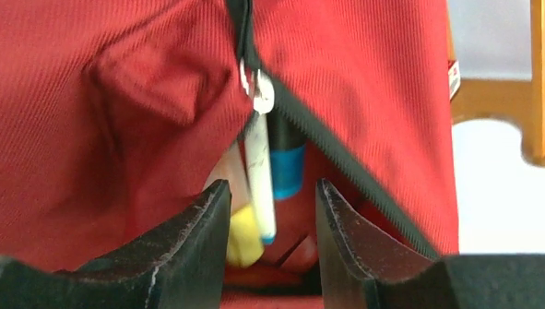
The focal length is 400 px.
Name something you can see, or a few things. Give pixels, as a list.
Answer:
- blue marker [289,170]
- white pen [261,180]

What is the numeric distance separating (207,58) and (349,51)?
0.179 ft

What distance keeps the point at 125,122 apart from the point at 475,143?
1.386ft

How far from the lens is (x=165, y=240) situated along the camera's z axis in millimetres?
90

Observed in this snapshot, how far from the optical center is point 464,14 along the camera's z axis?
0.50 metres

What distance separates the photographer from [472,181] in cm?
40.5

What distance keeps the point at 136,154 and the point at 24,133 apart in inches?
1.22

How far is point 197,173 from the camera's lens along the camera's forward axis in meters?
0.12

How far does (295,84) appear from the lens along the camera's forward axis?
12.7 cm

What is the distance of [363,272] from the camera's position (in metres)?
0.07

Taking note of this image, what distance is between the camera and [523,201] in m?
0.36

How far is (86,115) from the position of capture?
11.5 cm

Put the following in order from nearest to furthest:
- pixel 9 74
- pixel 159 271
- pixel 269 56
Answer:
pixel 159 271
pixel 9 74
pixel 269 56

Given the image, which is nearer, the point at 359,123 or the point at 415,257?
the point at 415,257

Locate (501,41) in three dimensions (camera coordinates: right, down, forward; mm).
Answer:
(293, -145, 490)

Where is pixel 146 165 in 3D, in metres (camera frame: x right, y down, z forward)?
(-0.040, 0.003, 0.128)

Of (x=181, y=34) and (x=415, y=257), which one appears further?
(x=181, y=34)

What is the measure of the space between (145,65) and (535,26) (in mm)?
330
